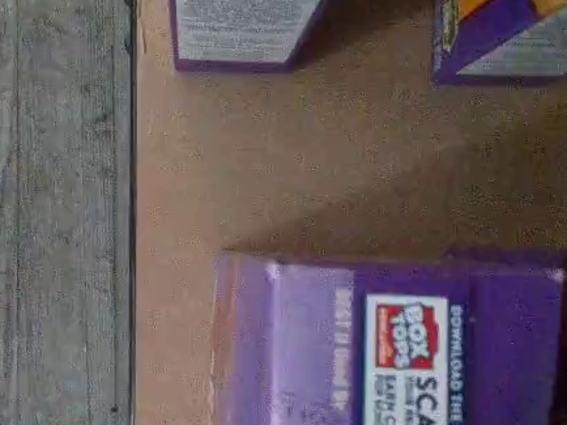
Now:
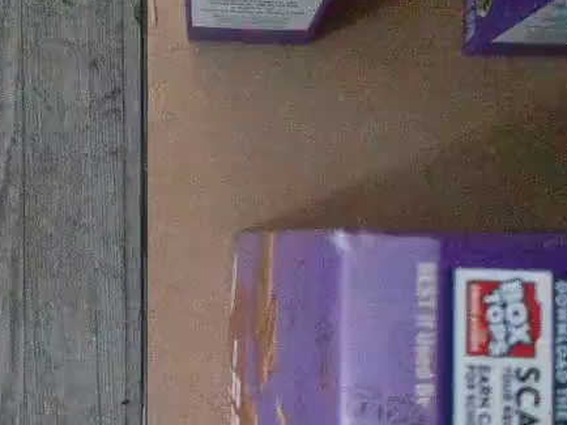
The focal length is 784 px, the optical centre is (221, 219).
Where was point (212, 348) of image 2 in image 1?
[197, 357]
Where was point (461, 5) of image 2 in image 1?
[432, 36]
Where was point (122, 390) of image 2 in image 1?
[111, 398]
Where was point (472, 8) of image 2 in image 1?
[439, 41]
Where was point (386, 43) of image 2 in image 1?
[358, 73]
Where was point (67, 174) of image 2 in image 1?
[59, 193]
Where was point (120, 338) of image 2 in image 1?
[110, 348]
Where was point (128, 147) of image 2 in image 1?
[118, 167]
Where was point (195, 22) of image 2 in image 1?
[181, 56]
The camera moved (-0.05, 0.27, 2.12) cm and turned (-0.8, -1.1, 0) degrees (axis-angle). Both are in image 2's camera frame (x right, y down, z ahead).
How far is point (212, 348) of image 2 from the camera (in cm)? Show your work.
Match in image 1: (197, 357)
Lens distortion: small
Corrected for the turn = (197, 357) rotated by (0.8, 1.1, 0) degrees = (212, 346)
Disparity in y = 346 - 348 = -2 px, too small to triangulate
Depth ≈ 30.4 cm
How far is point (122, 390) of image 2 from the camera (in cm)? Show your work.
Match in image 1: (111, 398)
Lens distortion: small
Corrected for the turn = (111, 398) rotated by (0.8, 1.1, 0) degrees = (127, 386)
Disparity in x = 127 - 122 = 5 px, too small to triangulate
Depth ≈ 37.2 cm
